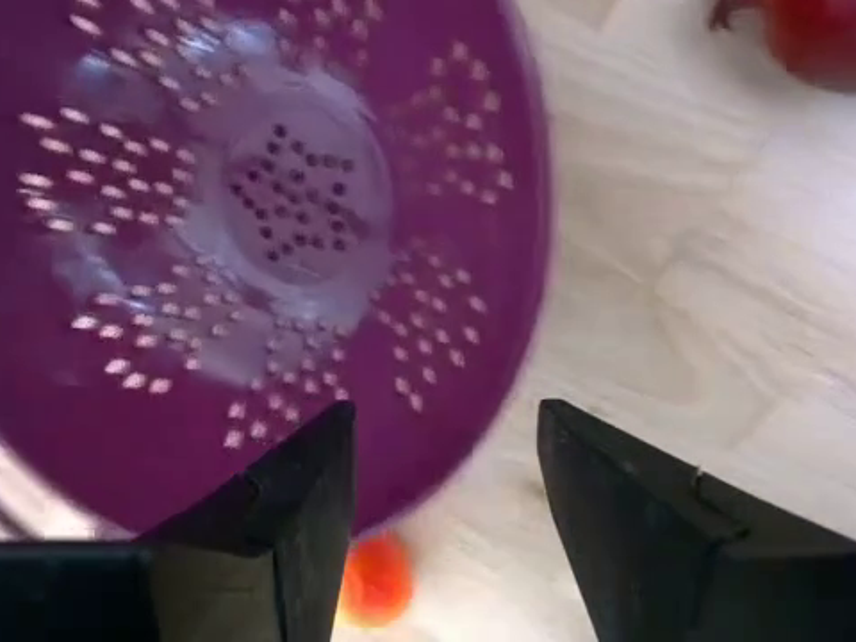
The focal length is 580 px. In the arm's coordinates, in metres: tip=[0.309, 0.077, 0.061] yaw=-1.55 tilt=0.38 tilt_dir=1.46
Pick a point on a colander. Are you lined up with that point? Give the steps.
Colander: at (214, 189)
Where the gripper would land: (456, 405)
Gap right in the image ≈ -0.086 m
Gap up in the image ≈ 0.037 m
Image right, in the arm's axes = (cos(yaw), sin(yaw)) = (cos(-1.55), sin(-1.55)) = (0.021, -1.000)
Image up, in the arm's axes = (-sin(yaw), cos(yaw)) = (1.000, 0.021)
Move = gap right * image right + gap up * image up = -0.086 * (0.021, -1.000) + 0.037 * (1.000, 0.021) = (0.035, 0.087) m
Goal = tip + move = (0.309, 0.077) + (0.035, 0.087) = (0.344, 0.164) m
Length of the move = sqrt(0.035^2 + 0.087^2) = 0.094 m
Lined up (within 0.02 m)? 0.094 >= 0.02, so no
